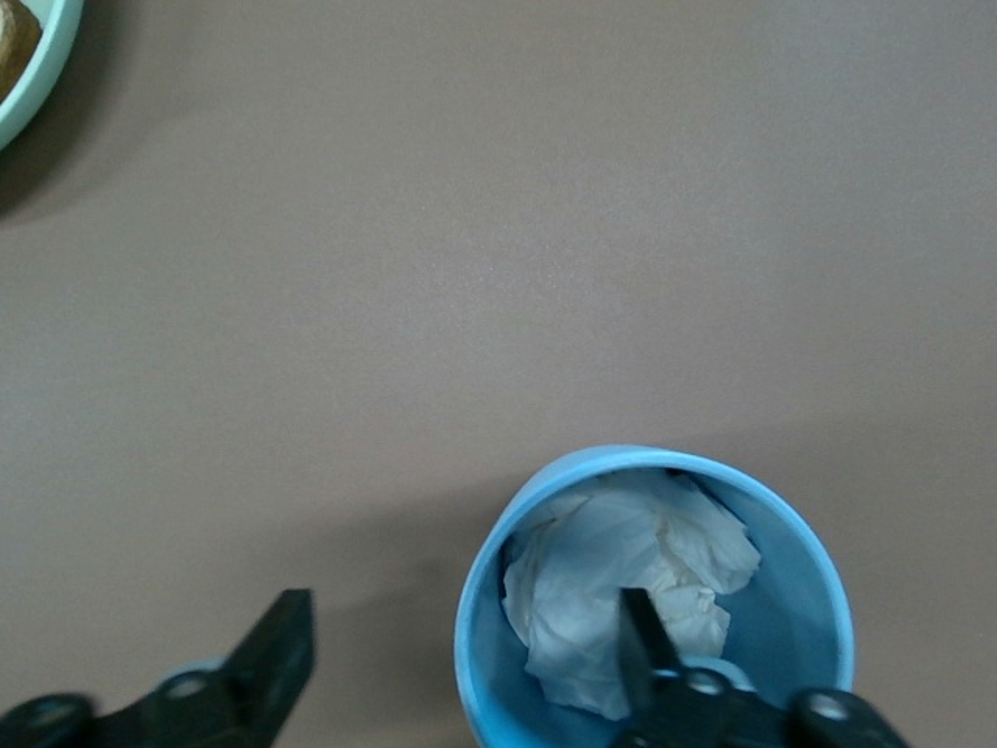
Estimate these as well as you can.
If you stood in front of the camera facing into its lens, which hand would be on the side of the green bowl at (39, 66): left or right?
right
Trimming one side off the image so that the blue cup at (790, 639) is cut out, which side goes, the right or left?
right
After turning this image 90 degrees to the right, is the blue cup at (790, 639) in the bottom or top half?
bottom
